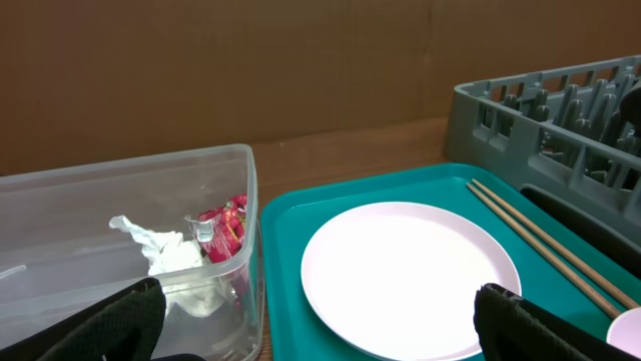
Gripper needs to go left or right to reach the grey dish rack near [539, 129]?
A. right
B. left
A
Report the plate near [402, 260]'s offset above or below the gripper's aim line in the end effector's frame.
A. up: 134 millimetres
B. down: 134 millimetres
B
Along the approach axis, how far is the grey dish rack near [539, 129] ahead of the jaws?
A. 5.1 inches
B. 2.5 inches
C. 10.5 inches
C
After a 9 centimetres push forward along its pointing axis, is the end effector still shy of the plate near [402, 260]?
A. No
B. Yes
B
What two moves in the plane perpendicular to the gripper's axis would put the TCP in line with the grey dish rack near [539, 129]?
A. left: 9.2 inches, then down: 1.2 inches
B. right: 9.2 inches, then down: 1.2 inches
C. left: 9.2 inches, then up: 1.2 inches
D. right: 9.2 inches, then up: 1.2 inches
B
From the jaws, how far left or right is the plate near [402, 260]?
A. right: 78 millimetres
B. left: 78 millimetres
A
